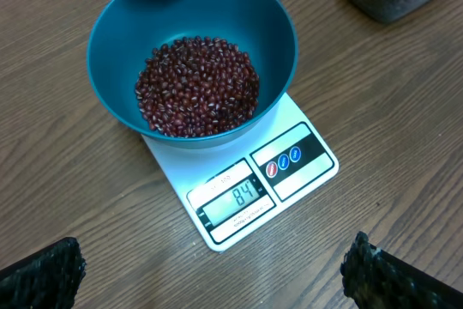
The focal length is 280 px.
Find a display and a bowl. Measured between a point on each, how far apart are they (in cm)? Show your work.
Display: at (241, 194), depth: about 26.4 cm
Bowl: at (138, 25), depth: about 26.3 cm
Difference across the image: about 18.7 cm
Depth difference = 26.4 - 26.3 = 0.1 cm
Total distance = sqrt(difference across the image^2 + depth difference^2) = sqrt(18.7^2 + 0.1^2) = 18.7 cm
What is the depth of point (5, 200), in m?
0.283
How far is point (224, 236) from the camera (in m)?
0.254
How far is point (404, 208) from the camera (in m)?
0.274
